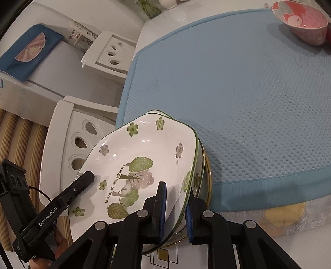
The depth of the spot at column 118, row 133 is 21.0cm.
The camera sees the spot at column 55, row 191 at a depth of 25.2cm.
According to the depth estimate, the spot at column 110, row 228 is 6.2cm from the camera.
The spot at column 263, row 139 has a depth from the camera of 14.9cm.
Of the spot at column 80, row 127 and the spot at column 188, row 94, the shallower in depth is the spot at column 188, row 94.
